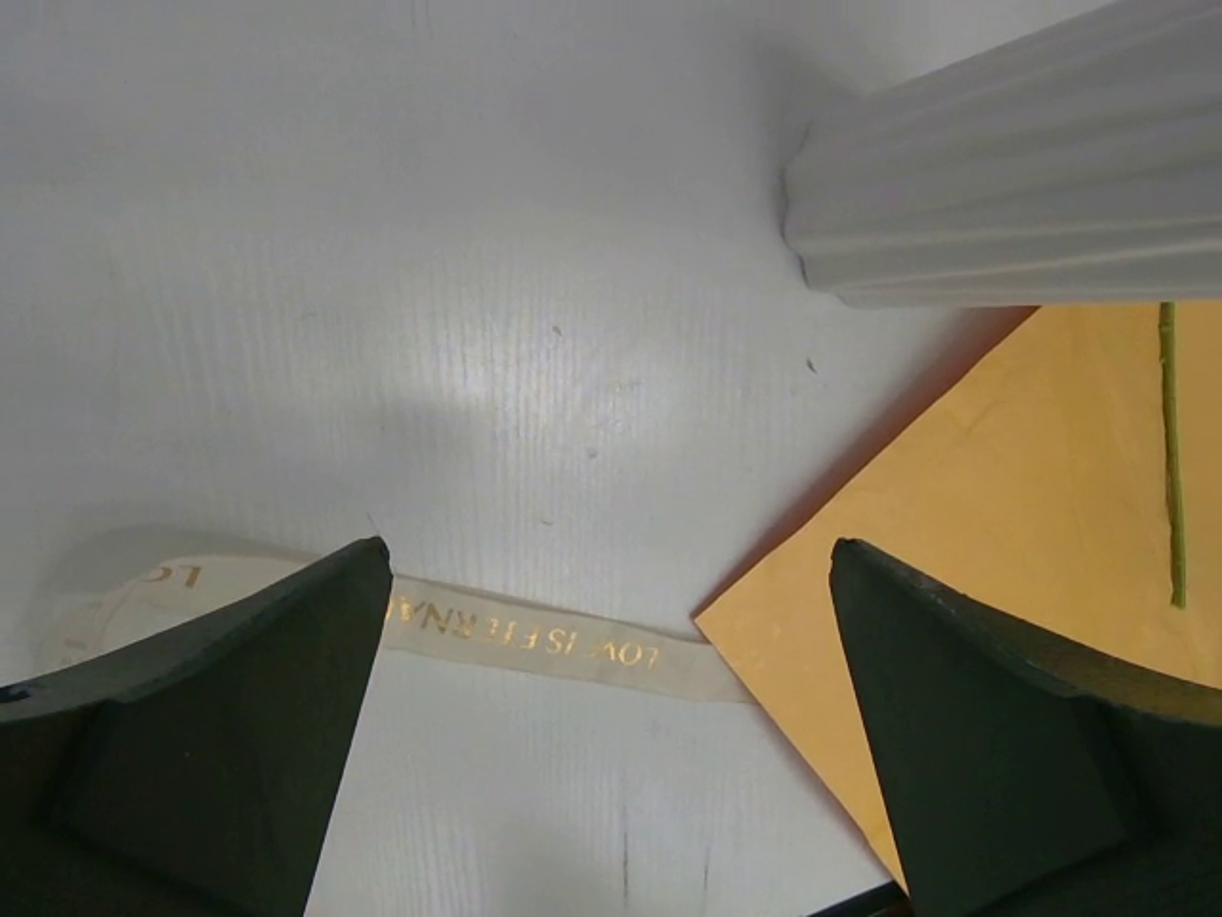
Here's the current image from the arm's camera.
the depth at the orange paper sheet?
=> About 36.9 cm.
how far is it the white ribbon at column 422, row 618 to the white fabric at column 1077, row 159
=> About 23.2 cm.
